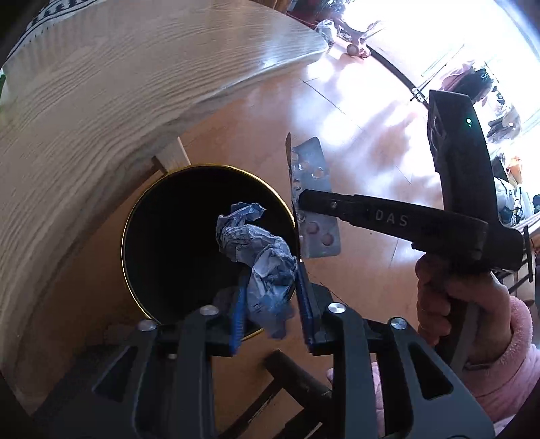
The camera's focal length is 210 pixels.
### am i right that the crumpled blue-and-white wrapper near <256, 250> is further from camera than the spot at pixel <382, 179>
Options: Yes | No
No

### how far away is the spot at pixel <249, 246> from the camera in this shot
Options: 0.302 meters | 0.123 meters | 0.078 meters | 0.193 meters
0.123 meters

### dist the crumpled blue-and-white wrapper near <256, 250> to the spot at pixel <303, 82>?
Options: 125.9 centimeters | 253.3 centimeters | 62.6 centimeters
125.9 centimeters

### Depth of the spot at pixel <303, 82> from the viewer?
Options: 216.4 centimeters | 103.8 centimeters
103.8 centimeters

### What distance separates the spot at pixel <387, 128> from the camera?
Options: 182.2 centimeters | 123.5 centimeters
123.5 centimeters

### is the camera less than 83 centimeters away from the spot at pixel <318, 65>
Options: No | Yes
No

